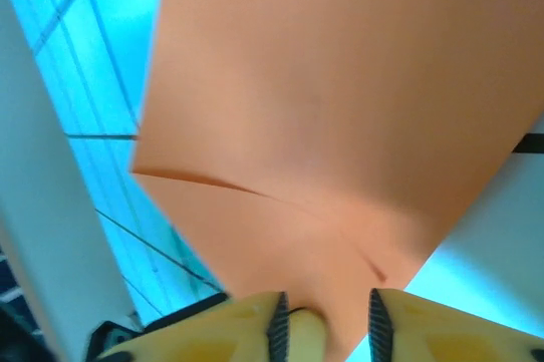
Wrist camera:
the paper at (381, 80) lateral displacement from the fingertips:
13 millimetres to the right
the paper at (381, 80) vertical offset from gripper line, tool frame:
47 millimetres up
